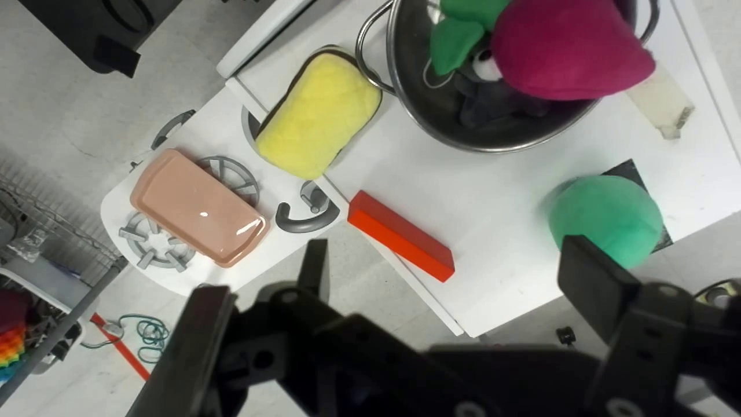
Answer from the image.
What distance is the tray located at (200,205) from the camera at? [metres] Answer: Approximately 0.751m
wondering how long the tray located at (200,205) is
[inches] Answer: Approximately 9.0in
